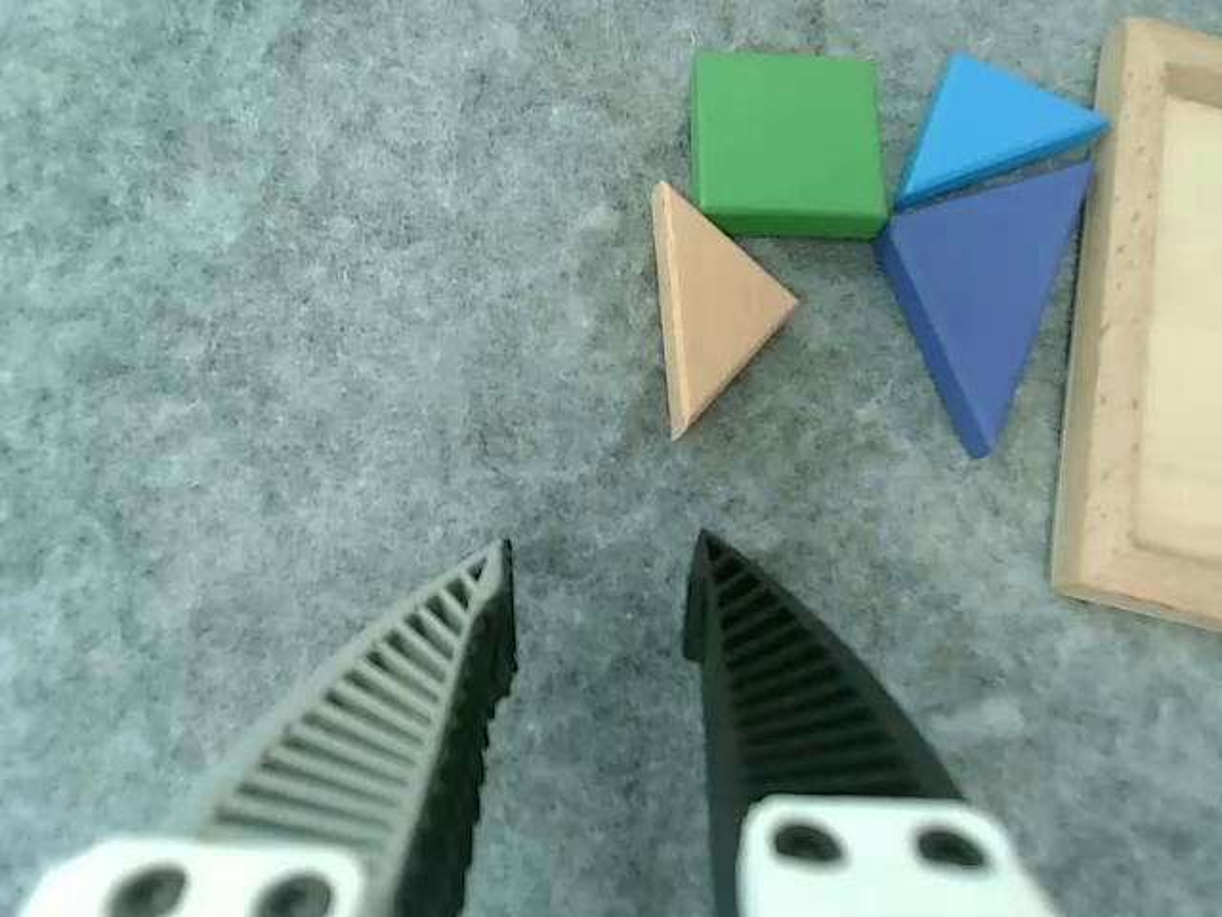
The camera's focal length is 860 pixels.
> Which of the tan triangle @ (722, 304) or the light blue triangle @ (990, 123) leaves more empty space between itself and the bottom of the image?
the light blue triangle
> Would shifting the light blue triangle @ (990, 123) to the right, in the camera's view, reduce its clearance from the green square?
no
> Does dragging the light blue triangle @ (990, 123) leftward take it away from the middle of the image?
no
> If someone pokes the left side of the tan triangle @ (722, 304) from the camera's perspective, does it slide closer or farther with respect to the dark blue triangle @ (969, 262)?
closer
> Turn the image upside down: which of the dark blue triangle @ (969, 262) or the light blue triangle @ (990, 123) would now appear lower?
the light blue triangle
